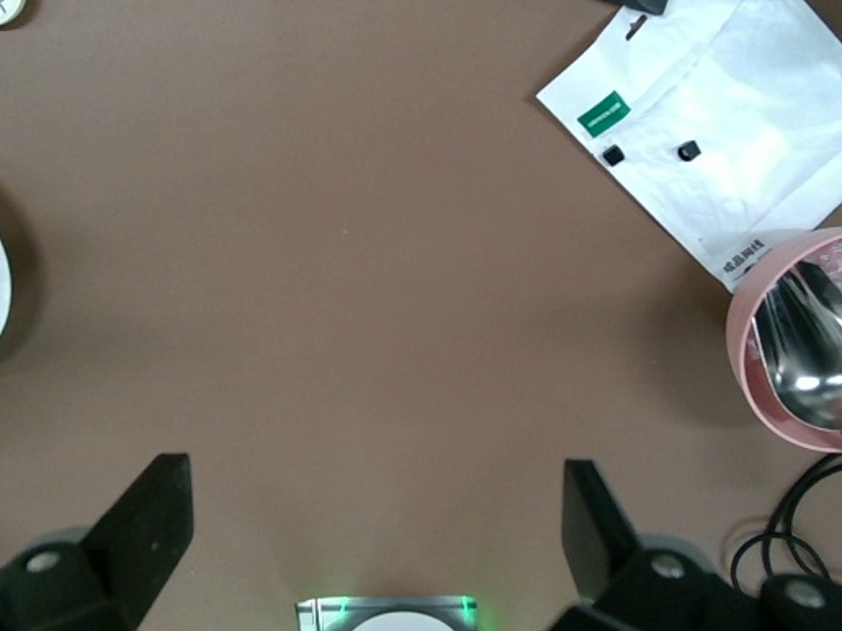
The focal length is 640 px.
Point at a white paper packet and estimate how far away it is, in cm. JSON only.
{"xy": [738, 72], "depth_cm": 53.7}
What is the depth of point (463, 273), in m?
0.59
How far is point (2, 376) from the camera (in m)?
0.62
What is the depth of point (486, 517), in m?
0.66
